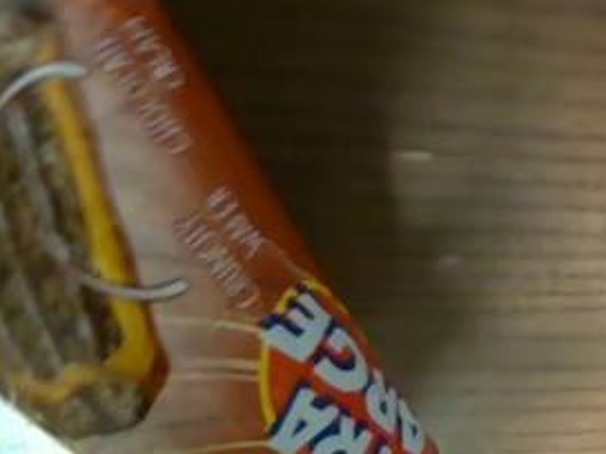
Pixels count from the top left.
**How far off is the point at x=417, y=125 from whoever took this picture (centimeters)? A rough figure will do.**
About 10 centimeters from the camera.

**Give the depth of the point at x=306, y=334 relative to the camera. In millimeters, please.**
60 millimeters from the camera.

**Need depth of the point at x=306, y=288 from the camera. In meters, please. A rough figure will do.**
Close to 0.06 meters.

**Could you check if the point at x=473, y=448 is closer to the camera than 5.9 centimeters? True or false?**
false

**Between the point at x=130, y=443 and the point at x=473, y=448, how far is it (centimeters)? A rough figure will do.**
Straight line: 8 centimeters.

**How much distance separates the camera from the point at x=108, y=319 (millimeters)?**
The point at x=108, y=319 sits about 59 millimeters away.

